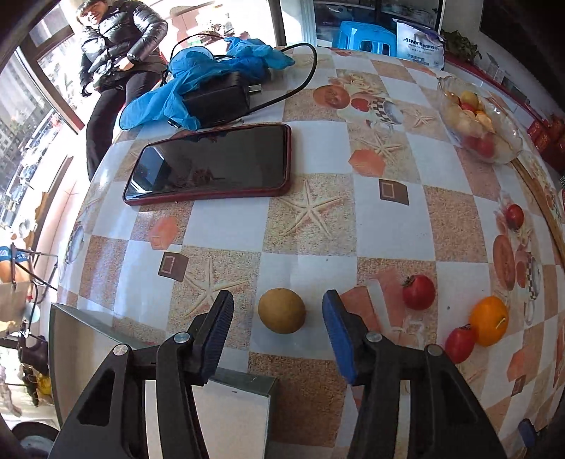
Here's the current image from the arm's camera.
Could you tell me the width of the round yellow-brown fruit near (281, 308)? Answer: ~26 mm
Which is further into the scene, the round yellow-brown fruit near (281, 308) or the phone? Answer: the phone
